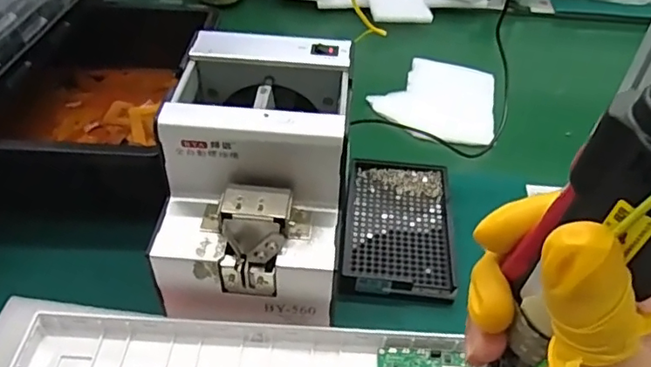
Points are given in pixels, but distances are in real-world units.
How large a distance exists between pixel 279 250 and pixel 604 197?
9.27 inches

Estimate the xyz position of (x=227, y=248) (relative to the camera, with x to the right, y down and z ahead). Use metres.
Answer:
(-0.065, 0.043, 0.371)

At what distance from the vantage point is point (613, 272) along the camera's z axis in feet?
0.51

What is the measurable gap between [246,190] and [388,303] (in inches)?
5.98

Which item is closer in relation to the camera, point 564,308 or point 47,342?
point 564,308

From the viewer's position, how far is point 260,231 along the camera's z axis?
1.189 ft

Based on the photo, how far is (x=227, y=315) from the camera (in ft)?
1.39

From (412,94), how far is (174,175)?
0.35m

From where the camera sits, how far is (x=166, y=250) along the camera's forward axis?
0.37m

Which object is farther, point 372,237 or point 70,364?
point 372,237

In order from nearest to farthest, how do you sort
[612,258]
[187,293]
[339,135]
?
[612,258] < [339,135] < [187,293]

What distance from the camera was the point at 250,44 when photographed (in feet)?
1.42

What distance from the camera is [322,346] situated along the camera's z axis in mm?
387

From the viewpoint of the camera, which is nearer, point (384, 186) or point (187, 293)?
point (187, 293)

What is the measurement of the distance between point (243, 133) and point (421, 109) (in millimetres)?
328

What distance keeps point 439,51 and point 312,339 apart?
1.906ft

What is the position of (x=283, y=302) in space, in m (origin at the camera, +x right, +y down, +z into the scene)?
(-0.029, 0.083, 0.388)

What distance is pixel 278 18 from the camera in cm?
81.3

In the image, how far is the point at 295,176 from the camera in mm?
384

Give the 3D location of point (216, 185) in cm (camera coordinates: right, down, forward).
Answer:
(-7.7, 0.2, 39.4)

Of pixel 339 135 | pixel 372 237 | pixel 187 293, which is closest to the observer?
pixel 339 135

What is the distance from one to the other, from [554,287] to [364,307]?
295 mm

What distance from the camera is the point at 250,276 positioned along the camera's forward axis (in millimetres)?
371
